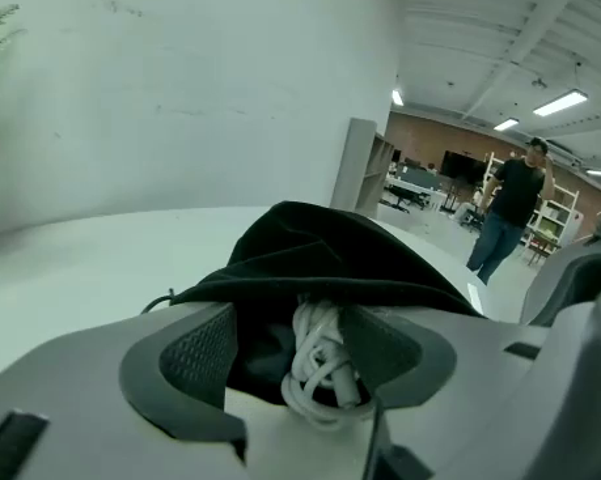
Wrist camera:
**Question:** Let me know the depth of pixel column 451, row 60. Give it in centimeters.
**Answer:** Approx. 192.5cm

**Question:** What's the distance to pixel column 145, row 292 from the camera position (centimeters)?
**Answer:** Approx. 16.8cm

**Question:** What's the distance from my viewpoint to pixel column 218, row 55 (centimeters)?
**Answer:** Approx. 25.2cm

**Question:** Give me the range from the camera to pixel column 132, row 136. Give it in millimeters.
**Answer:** Approx. 222mm

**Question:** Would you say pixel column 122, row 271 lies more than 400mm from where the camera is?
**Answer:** No

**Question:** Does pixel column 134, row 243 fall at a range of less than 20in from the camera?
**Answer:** Yes

